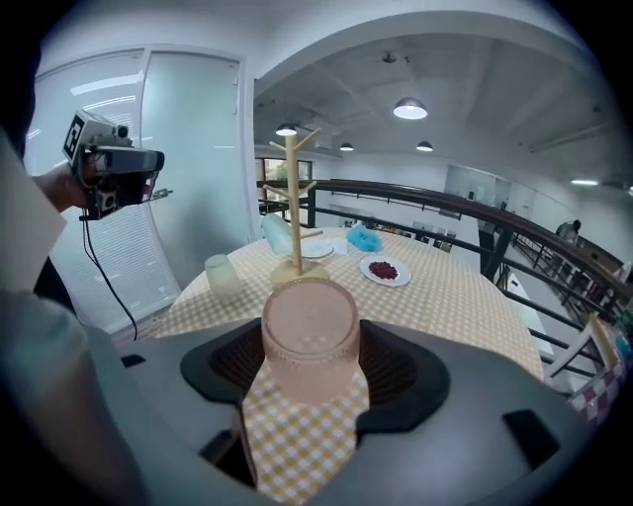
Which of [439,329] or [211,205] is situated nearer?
[439,329]

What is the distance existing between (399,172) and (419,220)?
2211 mm

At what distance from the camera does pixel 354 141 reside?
540.3cm

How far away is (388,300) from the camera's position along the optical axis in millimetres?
328

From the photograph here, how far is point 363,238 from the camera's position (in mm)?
570

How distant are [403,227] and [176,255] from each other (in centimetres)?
190.5

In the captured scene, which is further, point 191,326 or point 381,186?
point 381,186

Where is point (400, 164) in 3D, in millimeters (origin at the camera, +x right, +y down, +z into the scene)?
(3552, -3487, 5208)

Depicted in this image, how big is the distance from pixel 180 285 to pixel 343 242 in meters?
1.671

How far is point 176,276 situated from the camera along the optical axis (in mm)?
1168

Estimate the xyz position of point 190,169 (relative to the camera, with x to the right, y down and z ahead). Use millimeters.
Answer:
(-1090, -702, 1006)

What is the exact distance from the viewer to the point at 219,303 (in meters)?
0.312

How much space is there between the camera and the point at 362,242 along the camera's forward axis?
55.2cm

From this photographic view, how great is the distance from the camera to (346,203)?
727.5 cm

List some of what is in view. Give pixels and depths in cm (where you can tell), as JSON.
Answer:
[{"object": "tree", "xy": [294, 211], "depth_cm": 32.2}, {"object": "pink cup", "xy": [310, 340]}]

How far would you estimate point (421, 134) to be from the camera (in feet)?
12.435

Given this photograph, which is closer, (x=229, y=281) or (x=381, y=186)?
(x=229, y=281)

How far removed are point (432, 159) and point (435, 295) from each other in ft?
22.541
